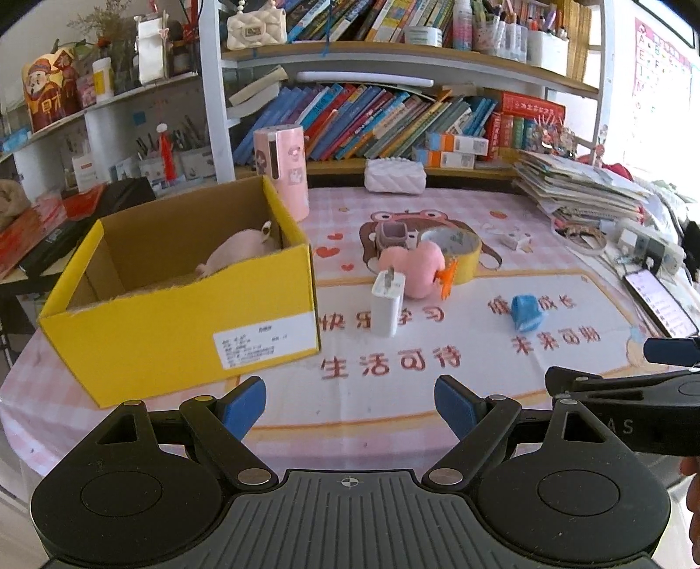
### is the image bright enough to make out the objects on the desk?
yes, well lit

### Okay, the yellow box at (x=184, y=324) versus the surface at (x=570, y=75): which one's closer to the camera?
The yellow box at (x=184, y=324)

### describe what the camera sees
A gripper faces a desk with a pink patterned cloth, an open box holding a pink toy, a few small items in the middle, and shelves of books behind.

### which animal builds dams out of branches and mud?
the beaver

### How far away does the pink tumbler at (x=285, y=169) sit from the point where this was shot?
47.7 cm

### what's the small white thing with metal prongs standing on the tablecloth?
a charger plug

